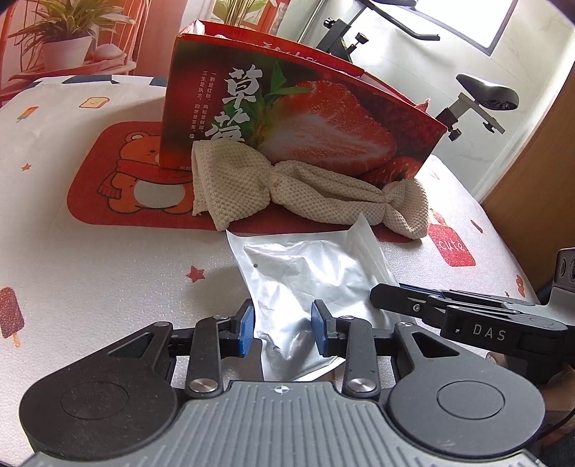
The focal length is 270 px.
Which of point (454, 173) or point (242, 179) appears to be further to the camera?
point (454, 173)

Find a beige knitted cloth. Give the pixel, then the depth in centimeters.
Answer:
(306, 190), 21.2 centimeters

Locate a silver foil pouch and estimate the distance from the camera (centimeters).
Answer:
(306, 283), 16.7 centimeters

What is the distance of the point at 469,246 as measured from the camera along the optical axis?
12.95 inches

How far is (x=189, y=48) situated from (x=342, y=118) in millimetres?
138

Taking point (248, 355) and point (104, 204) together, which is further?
point (104, 204)

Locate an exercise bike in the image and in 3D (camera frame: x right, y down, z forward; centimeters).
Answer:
[484, 96], at (60.3, -43.4, 53.7)

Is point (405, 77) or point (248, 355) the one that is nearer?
point (248, 355)

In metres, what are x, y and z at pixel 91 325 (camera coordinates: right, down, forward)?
(-0.104, 0.045, 0.115)

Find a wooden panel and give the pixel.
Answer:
[539, 172]

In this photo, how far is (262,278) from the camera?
0.16 m

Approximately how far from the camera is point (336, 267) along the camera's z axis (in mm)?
184

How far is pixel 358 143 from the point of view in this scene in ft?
0.78

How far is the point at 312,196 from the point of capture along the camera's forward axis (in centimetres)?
21.4

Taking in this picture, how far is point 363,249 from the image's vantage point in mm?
200

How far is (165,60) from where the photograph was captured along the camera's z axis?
0.55 meters

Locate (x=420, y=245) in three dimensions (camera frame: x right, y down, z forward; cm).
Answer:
(15.6, 0.3, 27.6)

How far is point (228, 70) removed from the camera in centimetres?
16.1

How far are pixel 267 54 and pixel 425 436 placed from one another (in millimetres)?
215

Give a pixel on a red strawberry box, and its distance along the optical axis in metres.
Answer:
(306, 115), 0.204 metres

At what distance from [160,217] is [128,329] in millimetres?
87

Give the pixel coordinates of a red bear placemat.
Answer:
(136, 179)

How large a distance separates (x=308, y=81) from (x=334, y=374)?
0.21m
